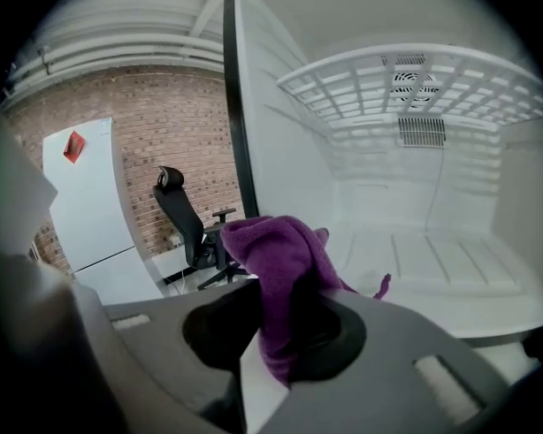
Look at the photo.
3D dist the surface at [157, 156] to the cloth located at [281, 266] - 1560 millimeters
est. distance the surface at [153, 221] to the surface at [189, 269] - 634 millimeters
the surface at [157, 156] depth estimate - 1001 millimeters
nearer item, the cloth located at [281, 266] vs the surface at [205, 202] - The cloth located at [281, 266]
